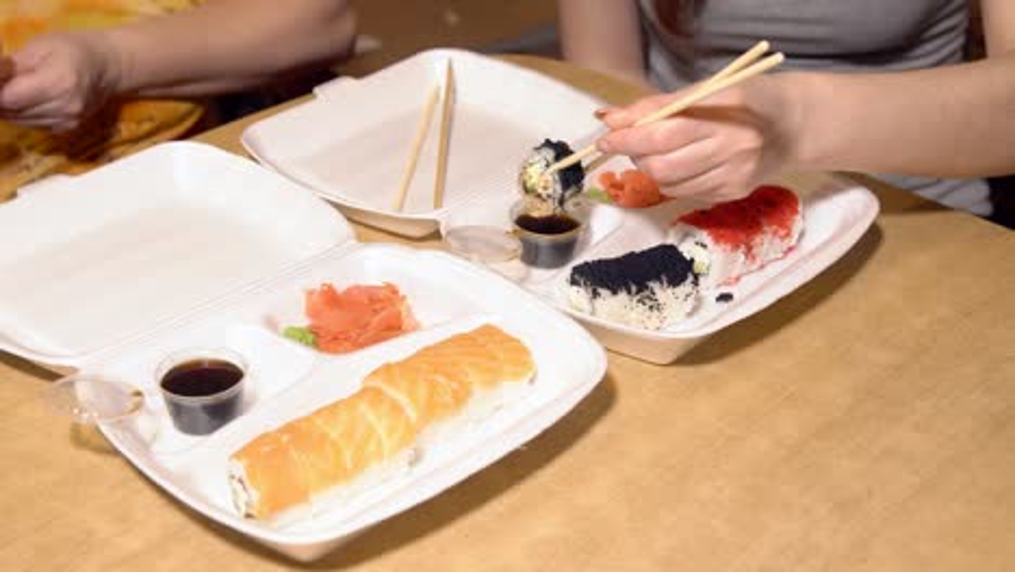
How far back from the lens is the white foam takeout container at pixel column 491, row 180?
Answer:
1255 mm
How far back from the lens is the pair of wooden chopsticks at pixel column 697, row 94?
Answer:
1077 mm
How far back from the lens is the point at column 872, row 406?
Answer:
1069 mm
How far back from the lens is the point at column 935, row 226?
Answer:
1236 mm
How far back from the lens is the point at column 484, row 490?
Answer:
1008 mm
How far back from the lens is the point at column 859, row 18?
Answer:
1362 mm
